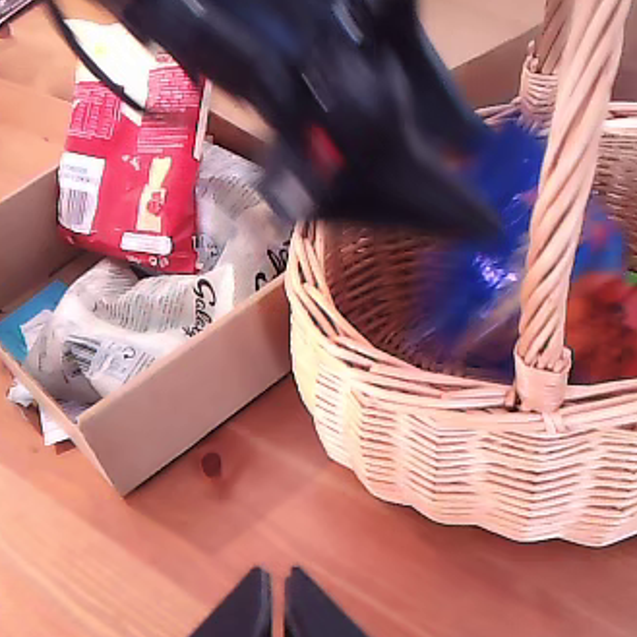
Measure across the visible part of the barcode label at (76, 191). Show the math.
Physical size ≈ 4.5 cm
Endpoints: (70, 229), (83, 155)
Size in pixels = √((83 - 70)² + (229 - 155)²) = 75 px
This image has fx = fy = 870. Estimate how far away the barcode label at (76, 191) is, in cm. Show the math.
Distance from the camera = focal length · physical size / size in pixels = 870 · 4.5 / 75 = 52.2 cm
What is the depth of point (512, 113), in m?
0.40
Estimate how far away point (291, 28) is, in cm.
27.6
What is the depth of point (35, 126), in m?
0.72
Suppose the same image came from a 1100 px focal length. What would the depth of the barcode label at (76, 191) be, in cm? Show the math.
Distance from the camera = focal length · physical size / size in pixels = 1100 · 4.5 / 75 = 66.0 cm
